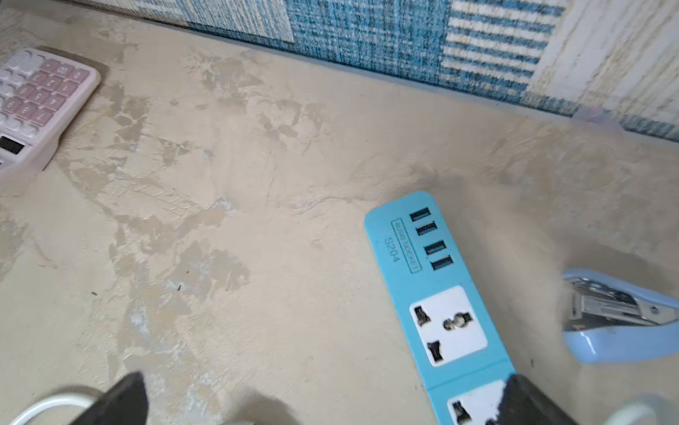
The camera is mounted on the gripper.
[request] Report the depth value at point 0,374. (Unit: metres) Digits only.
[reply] 0.281
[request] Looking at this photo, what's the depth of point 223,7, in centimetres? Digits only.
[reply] 34.3
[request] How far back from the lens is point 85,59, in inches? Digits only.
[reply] 14.7
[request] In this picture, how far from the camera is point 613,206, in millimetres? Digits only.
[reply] 255
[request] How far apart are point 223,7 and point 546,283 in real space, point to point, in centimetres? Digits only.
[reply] 35.2
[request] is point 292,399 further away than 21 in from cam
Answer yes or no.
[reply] no
